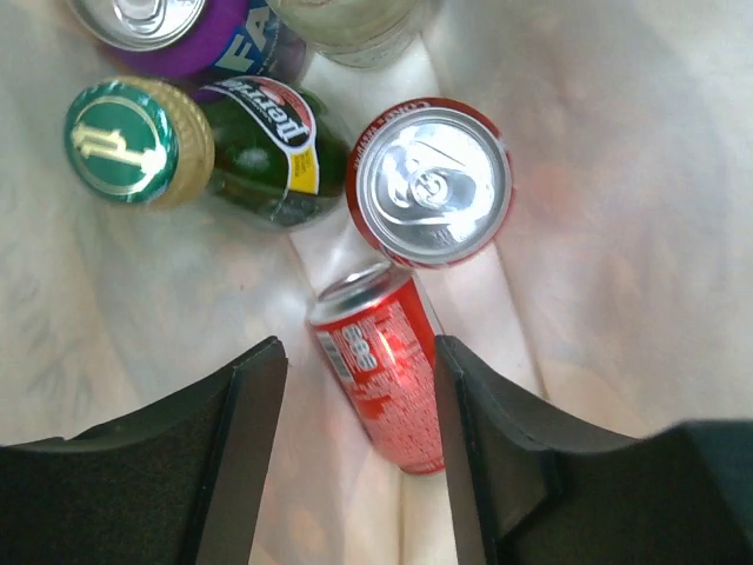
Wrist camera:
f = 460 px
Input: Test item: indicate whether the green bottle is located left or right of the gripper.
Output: left
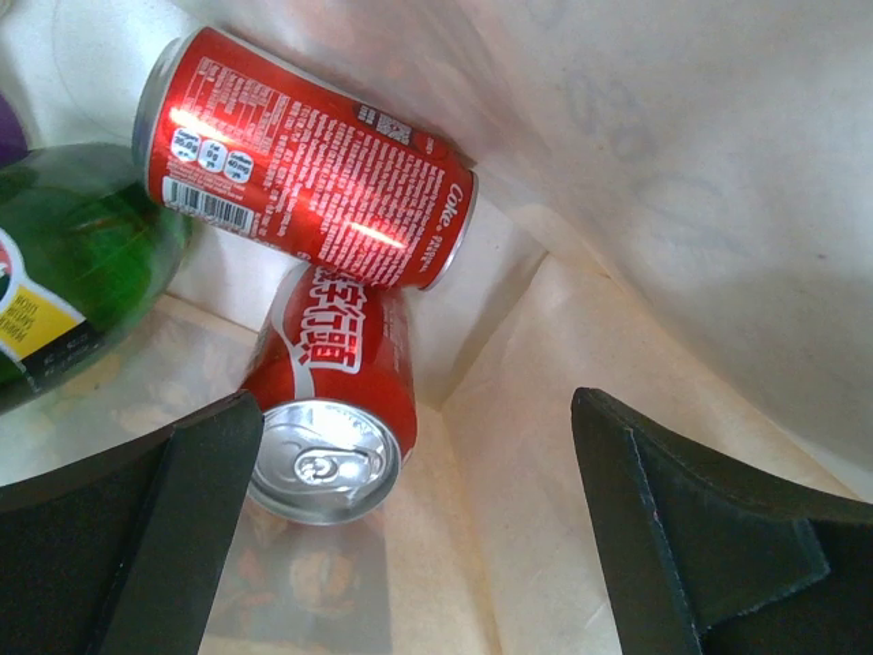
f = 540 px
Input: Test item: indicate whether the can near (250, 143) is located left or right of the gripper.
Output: left
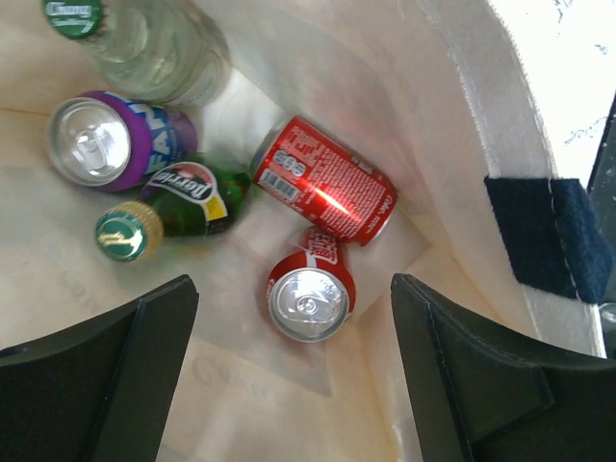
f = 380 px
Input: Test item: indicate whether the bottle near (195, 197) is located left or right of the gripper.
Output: left
